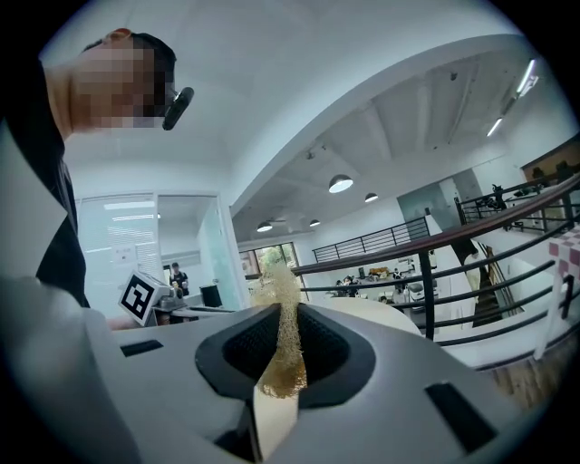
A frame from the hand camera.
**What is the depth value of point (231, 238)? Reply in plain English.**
The camera sees point (231, 238) at a depth of 1.96m.

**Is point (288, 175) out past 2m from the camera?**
Yes.

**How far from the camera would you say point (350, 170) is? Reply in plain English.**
Along the camera's viewing axis, point (350, 170) is 4.60m out.

